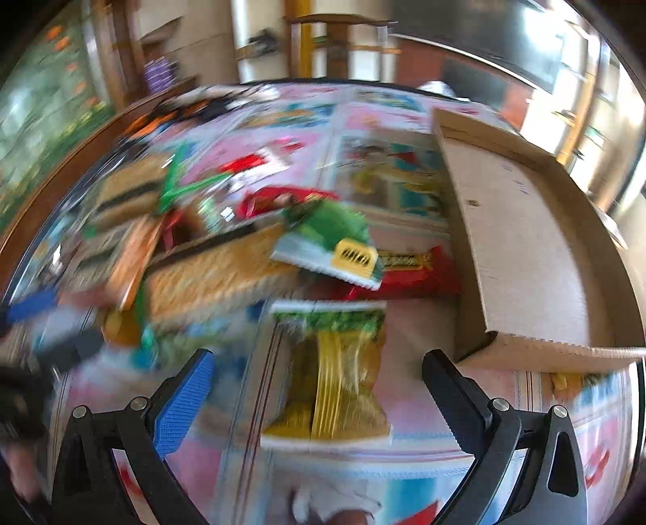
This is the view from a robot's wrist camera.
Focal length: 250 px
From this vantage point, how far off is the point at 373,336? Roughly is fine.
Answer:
10 cm
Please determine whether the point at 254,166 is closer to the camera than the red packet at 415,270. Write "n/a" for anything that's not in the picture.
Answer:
No
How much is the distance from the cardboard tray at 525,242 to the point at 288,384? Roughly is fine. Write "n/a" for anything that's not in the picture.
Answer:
20 cm
